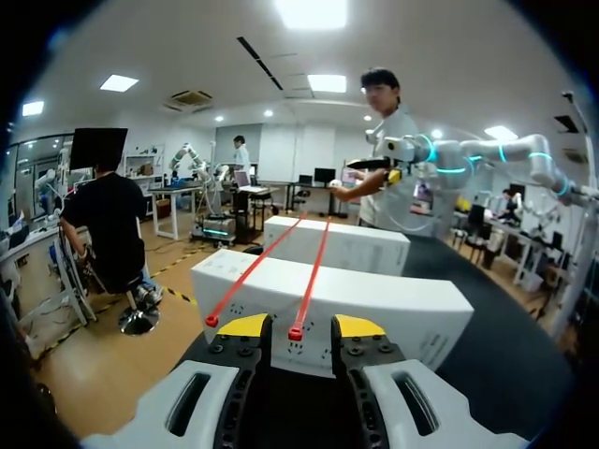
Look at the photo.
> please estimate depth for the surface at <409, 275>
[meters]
From the viewpoint of this photo, the surface at <409, 275> is 0.436 meters away.
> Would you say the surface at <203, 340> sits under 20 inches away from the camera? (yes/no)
yes
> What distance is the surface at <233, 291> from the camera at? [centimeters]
The surface at <233, 291> has a depth from the camera of 14.7 centimeters.
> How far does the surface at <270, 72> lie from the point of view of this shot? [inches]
Along the camera's viewing axis, the surface at <270, 72> is 89.9 inches out.
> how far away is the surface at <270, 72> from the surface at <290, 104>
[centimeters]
The surface at <290, 104> and the surface at <270, 72> are 129.3 centimeters apart.
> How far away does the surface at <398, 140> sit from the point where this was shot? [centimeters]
Seen from the camera, the surface at <398, 140> lies at a depth of 48.0 centimeters.
